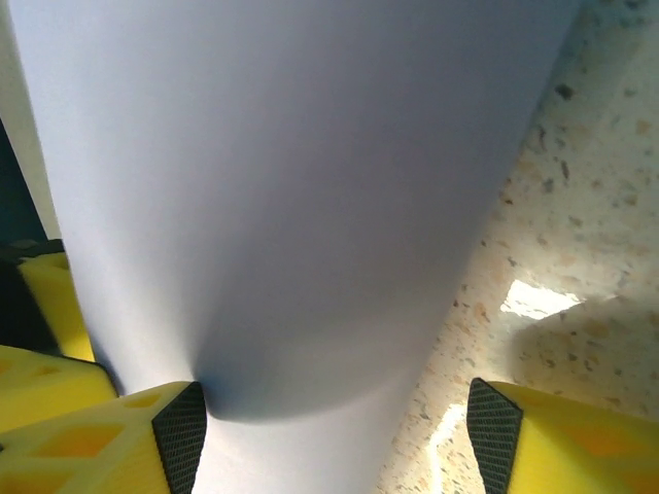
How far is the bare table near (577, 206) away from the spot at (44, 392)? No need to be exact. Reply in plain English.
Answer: The 3D distance between the bare table near (577, 206) and the spot at (44, 392) comes to 131 mm.
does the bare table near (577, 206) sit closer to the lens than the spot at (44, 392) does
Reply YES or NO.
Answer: YES
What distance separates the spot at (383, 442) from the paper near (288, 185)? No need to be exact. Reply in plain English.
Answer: A string stretched from the spot at (383, 442) to the paper near (288, 185) would measure 96 mm.
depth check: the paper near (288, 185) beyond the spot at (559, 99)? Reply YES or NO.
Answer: YES
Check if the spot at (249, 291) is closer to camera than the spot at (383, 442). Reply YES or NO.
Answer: YES
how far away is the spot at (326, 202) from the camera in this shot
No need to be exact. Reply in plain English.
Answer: The distance between the lens and the spot at (326, 202) is 93 mm.
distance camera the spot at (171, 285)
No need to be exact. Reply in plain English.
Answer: The range from the camera to the spot at (171, 285) is 103 mm.
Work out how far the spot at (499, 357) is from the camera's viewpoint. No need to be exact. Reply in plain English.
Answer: The spot at (499, 357) appears at a camera distance of 97 mm.
